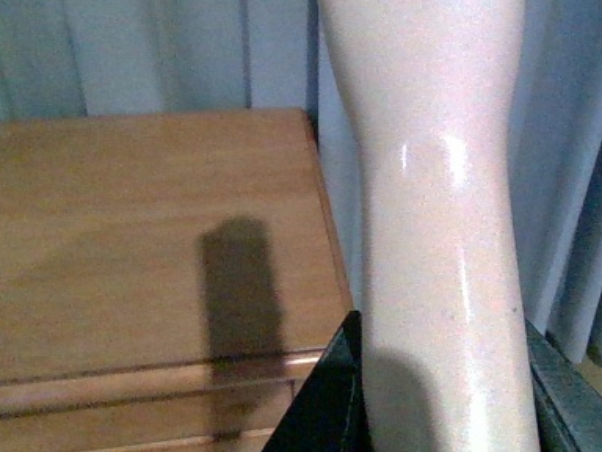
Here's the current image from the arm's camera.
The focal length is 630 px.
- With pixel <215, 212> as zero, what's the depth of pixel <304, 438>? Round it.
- Depth difference is -21in.
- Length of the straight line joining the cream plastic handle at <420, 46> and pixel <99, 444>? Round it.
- About 20in.
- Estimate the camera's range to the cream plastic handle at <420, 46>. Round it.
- It's roughly 4in from the lens.
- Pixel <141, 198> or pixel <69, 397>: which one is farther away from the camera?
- Pixel <141, 198> is further.
